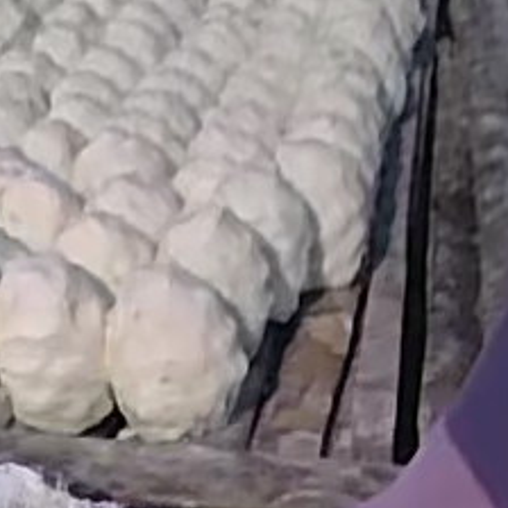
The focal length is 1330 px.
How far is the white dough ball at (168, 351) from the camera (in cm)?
85.1
